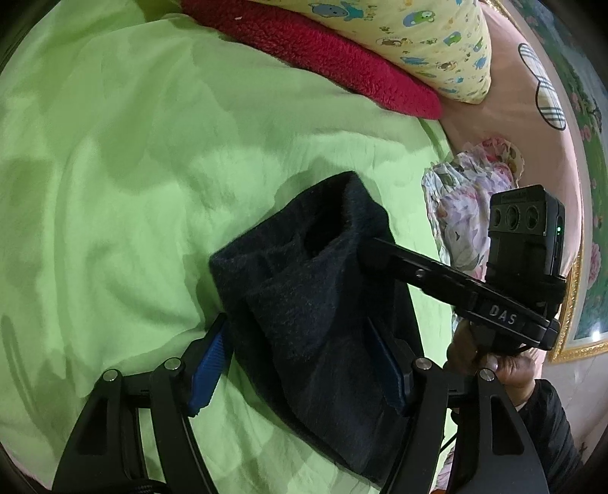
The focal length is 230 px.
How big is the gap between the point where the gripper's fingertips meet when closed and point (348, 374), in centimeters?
5.0

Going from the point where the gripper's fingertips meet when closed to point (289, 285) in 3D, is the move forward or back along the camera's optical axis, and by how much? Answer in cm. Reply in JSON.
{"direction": "back", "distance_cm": 3.1}

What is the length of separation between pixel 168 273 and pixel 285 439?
12.4cm

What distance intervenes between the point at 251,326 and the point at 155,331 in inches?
1.73

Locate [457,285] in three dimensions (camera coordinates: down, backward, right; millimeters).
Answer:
(16, -104, 84)

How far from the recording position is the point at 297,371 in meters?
0.104

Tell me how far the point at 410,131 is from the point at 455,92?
0.125m

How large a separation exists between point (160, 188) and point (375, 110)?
0.890ft

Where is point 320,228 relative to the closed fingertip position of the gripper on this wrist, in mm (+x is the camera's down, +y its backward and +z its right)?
(-51, -8, 13)

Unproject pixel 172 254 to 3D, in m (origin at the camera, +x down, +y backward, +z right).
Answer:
(-0.001, -0.088, -0.053)

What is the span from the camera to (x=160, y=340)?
80mm

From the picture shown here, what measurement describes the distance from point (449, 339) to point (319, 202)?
46.1cm

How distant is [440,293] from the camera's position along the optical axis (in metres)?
0.113

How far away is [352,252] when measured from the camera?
130 millimetres

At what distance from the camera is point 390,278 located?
0.455ft

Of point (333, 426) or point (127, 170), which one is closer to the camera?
point (127, 170)

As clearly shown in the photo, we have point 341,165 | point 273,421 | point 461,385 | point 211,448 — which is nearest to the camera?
point 461,385

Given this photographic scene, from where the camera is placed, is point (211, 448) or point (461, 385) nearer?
point (461, 385)

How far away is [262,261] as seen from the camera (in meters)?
0.110

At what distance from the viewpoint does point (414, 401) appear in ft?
0.195

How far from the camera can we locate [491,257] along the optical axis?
0.159 meters

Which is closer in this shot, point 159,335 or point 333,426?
point 159,335

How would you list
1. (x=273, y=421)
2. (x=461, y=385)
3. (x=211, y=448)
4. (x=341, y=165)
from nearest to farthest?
(x=461, y=385) < (x=211, y=448) < (x=273, y=421) < (x=341, y=165)

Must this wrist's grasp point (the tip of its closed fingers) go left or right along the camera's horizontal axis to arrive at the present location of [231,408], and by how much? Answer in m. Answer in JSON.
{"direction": "left", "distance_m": 0.034}

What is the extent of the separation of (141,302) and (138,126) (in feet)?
0.242

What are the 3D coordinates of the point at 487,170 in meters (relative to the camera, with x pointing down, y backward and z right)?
(-0.174, -0.341, 0.382)

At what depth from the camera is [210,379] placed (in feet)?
0.249
